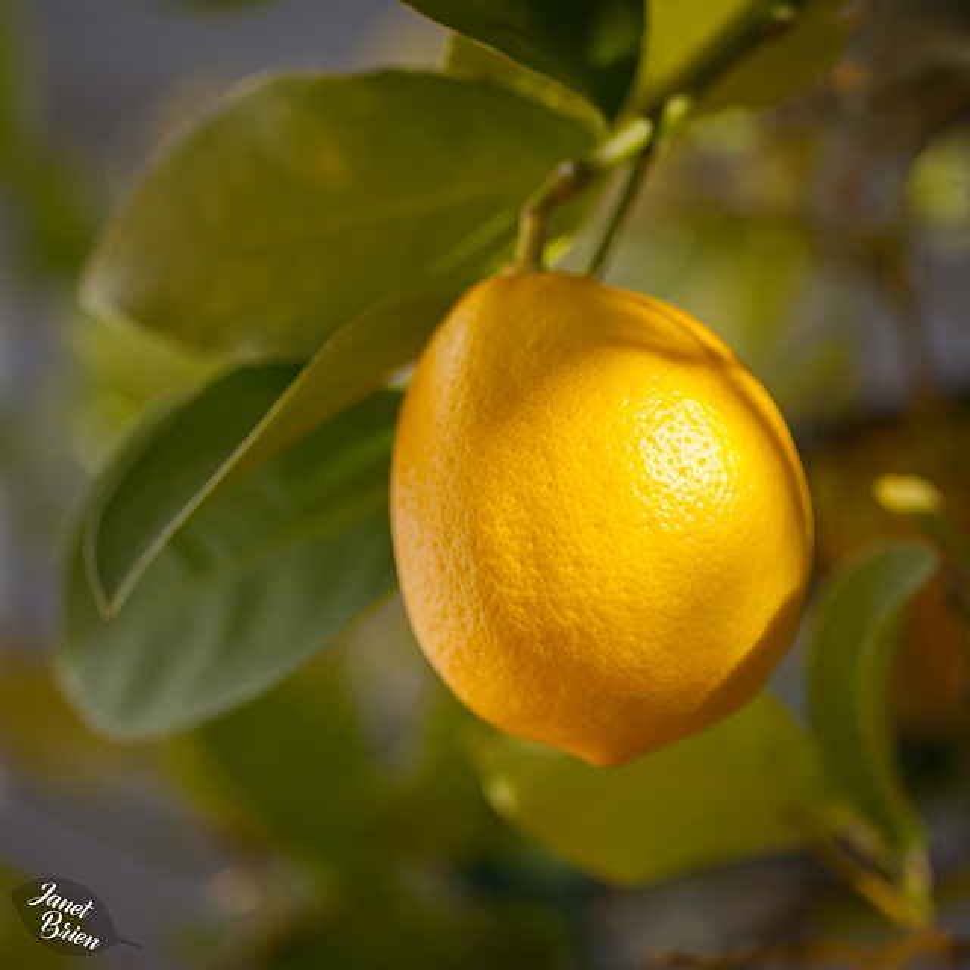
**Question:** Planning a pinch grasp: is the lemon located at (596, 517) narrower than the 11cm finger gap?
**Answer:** Yes

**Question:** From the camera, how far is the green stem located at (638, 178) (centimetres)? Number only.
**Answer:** 24.3

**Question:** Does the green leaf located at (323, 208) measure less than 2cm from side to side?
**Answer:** No

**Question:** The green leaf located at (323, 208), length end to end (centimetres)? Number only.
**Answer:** 8.8

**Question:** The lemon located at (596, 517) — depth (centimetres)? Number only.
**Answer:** 20.7

